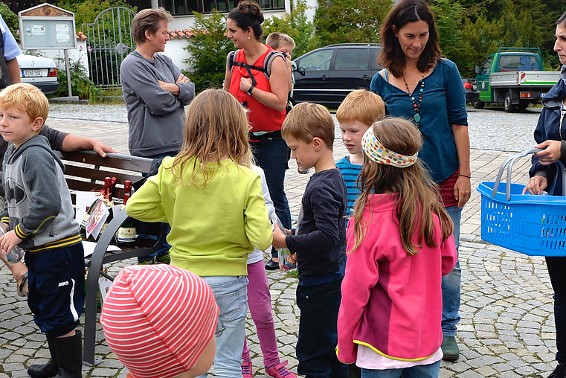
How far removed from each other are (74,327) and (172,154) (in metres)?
1.95

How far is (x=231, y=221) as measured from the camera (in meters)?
3.24

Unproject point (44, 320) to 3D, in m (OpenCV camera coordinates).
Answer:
(-1.21, 0.67, 4.00)

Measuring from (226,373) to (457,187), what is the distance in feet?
5.65

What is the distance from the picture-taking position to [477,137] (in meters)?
14.9

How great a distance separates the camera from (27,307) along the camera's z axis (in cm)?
540

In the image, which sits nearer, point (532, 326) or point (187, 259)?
point (187, 259)

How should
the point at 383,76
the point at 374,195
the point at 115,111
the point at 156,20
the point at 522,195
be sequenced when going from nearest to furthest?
the point at 374,195 < the point at 522,195 < the point at 383,76 < the point at 156,20 < the point at 115,111

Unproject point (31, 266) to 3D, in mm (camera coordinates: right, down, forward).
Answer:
(-1280, 399, 4031)

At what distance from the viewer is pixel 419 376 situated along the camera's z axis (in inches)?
117

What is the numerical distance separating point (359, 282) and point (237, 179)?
698mm

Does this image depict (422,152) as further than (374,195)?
Yes

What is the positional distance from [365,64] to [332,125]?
15812mm

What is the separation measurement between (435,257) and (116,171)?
9.26ft

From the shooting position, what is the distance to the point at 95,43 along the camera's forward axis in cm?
2214

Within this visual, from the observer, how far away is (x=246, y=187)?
10.5 ft

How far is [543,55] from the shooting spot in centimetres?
3817

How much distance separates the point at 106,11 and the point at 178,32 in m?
3.96

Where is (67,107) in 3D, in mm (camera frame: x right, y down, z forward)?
(-5085, -1901, 18951)

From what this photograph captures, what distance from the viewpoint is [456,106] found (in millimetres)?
4255

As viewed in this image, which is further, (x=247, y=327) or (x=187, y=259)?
(x=247, y=327)

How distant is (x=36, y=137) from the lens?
13.3ft

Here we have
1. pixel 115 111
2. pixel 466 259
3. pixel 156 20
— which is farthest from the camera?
pixel 115 111
